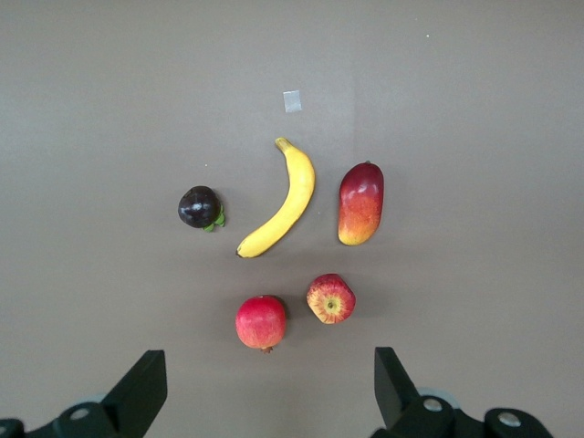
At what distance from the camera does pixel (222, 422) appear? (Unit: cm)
61.0 cm
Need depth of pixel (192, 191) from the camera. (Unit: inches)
20.2 in
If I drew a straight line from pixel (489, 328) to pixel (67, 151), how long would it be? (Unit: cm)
72.7 cm
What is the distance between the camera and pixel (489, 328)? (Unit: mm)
564 mm
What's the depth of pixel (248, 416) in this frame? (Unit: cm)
60.6 cm
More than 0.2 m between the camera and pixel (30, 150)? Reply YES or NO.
YES
